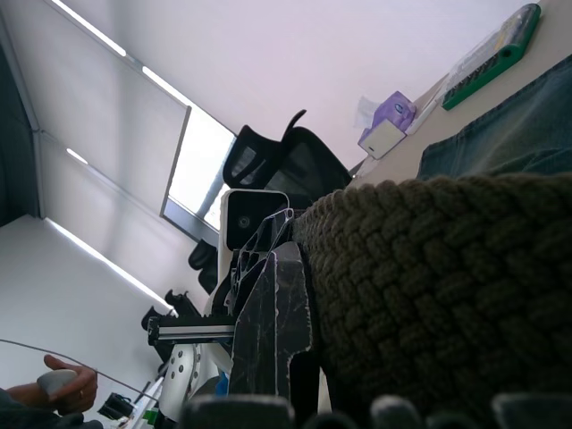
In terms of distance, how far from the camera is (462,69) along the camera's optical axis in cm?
60.9

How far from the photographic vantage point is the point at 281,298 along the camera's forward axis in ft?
0.23

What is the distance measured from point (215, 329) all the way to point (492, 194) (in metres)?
0.14

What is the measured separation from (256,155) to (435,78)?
0.59 meters

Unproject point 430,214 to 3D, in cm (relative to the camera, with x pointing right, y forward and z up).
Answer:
(2.8, 6.9, 0.0)

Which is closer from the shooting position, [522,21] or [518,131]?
[518,131]

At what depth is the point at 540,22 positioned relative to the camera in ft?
1.66

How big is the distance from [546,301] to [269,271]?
0.171ft

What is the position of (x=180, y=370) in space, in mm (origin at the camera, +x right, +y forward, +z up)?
(-81, 256, -115)

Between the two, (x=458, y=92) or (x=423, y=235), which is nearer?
(x=423, y=235)

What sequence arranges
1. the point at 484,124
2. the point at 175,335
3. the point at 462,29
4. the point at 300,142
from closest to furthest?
the point at 175,335, the point at 484,124, the point at 462,29, the point at 300,142

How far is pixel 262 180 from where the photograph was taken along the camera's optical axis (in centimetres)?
129.4

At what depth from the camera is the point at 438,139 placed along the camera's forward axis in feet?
1.82

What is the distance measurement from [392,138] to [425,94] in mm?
142

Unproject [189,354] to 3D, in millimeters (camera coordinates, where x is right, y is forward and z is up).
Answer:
(-72, 252, -101)

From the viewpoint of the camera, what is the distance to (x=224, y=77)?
1.45 meters

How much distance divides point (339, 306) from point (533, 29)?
61.3 cm

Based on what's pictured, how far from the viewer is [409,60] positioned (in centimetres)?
95.8

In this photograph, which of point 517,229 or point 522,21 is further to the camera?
point 522,21

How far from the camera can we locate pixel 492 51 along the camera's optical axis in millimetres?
519

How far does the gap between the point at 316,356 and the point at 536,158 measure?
0.951 ft

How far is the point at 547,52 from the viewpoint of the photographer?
1.376 ft

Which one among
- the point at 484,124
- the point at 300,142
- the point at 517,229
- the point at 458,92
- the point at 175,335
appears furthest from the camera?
the point at 300,142
